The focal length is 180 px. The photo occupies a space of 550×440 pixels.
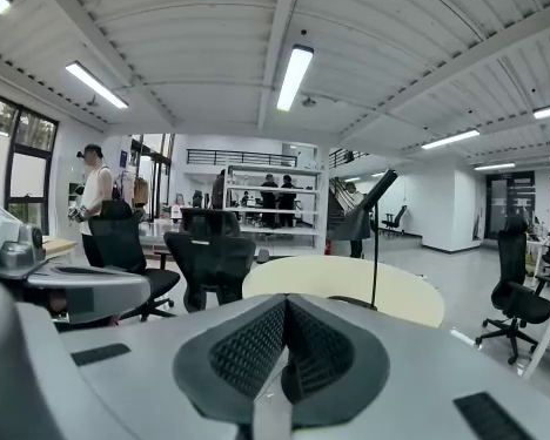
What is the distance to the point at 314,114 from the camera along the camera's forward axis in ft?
10.078

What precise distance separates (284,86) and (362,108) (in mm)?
1703

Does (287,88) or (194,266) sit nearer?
(194,266)

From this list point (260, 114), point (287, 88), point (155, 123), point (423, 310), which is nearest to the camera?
point (423, 310)

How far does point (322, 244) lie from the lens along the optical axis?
154.52 inches

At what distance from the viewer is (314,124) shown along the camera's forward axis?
138.84 inches

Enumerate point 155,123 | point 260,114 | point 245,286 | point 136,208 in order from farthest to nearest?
point 136,208 → point 155,123 → point 260,114 → point 245,286

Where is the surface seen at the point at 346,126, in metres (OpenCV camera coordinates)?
(1.540, -2.041, 3.410)

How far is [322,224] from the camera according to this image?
12.816ft

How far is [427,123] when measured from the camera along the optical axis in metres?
2.568

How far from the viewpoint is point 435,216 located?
4.121 meters

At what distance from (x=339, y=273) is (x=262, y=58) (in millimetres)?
2446

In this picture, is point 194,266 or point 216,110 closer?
point 194,266

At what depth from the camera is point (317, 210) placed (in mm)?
3888

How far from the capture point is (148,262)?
2.989m

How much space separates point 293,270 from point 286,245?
3.094 meters

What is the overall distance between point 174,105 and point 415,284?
417.7 cm

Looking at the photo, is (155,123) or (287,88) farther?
(155,123)

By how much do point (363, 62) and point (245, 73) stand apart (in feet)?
5.124

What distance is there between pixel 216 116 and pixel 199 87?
1056 millimetres

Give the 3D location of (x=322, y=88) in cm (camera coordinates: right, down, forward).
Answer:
(69.8, -197.1, 222.4)

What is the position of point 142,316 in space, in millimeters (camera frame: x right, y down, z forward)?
(-1229, 910, 1375)

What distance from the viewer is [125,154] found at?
432.5 centimetres
